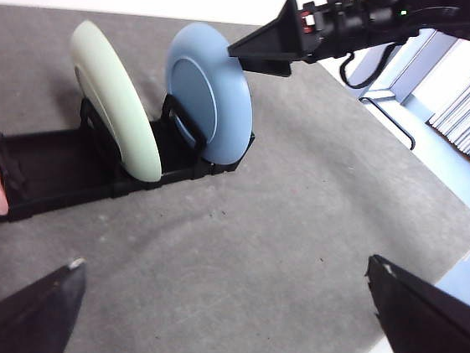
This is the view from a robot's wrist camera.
Query: Give the true size of the blue plate along its longest axis.
(A) 0.11 m
(B) 0.18 m
Result: (B)
